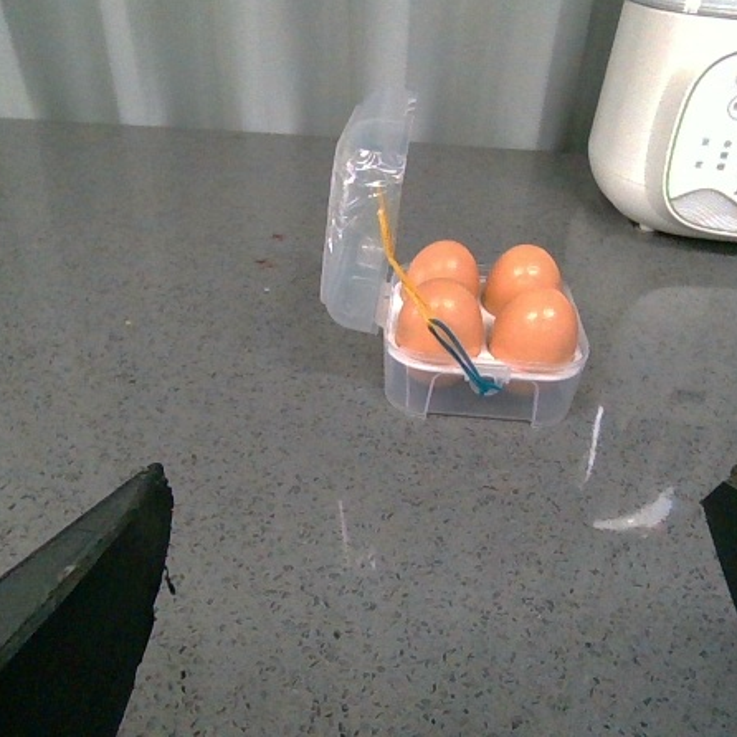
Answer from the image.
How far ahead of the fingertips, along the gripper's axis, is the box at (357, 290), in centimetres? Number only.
19.7
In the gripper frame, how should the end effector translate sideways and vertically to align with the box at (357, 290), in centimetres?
1.9 left / 5.7 down
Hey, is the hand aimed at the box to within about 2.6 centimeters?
no
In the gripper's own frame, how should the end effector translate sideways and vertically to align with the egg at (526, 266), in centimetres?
6.8 right / 6.5 down
